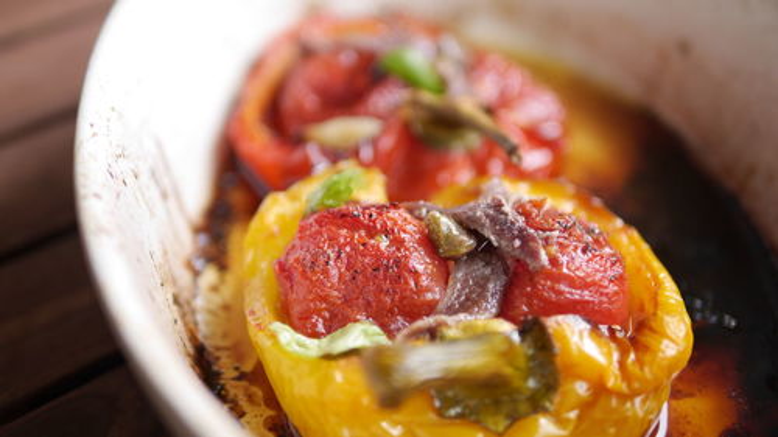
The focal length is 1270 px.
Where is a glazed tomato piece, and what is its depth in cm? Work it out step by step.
Location: (360, 271)
Edges: (279, 280), (444, 260)
Size in the image = sqrt((444 - 279)^2 + (280 - 260)^2) = 166 px
True size: about 3.1 cm
Distance = focal length * true size / size in the image = 1270 * 3.1 / 166 = 23.7 cm
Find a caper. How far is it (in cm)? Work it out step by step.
Location: (448, 235)
Edges: (427, 215), (469, 251)
Size in the image = sqrt((469 - 427)^2 + (251 - 215)^2) = 55 px
True size: about 1.0 cm
Distance = focal length * true size / size in the image = 1270 * 1.0 / 55 = 23.1 cm
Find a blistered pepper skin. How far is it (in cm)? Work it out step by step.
Location: (582, 350)
Edges: (249, 322), (688, 350)
Size in the image = sqrt((688 - 249)^2 + (350 - 322)^2) = 440 px
True size: about 7.9 cm
Distance = focal length * true size / size in the image = 1270 * 7.9 / 440 = 22.8 cm
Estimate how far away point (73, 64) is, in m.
0.351
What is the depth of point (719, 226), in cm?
30.0
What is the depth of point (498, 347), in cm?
20.7
